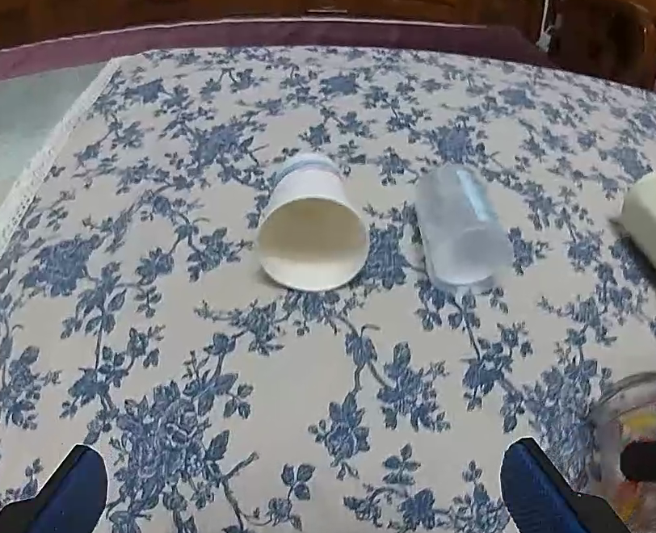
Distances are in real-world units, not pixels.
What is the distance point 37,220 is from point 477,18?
49.73 inches

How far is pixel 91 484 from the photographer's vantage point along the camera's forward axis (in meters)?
0.098

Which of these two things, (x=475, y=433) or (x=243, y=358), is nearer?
(x=475, y=433)

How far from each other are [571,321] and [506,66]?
51.4cm

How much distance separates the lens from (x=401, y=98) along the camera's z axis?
557 mm

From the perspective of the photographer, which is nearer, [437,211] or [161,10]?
[437,211]

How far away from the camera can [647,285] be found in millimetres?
351

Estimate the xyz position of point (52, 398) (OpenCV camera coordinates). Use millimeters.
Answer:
(-162, 76, 253)

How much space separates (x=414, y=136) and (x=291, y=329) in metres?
0.276

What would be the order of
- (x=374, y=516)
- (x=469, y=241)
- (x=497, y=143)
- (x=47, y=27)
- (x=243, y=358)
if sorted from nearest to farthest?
(x=374, y=516), (x=243, y=358), (x=469, y=241), (x=497, y=143), (x=47, y=27)

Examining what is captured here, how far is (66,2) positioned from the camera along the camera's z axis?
1137 millimetres

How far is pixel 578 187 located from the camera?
44.5 centimetres

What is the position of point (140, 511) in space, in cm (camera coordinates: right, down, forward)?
(-9.2, 12.0, 21.1)

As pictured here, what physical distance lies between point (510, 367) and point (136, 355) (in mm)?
229

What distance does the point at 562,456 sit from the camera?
0.798 feet

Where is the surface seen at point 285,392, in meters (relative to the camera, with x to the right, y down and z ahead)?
(-0.023, 0.070, 0.270)

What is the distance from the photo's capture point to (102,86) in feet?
1.874

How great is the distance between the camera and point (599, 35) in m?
0.879

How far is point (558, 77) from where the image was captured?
0.687m

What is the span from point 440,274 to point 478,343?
0.187 ft

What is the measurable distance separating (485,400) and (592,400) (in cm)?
7.5

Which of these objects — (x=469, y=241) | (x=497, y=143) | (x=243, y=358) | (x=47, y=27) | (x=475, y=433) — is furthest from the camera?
(x=47, y=27)
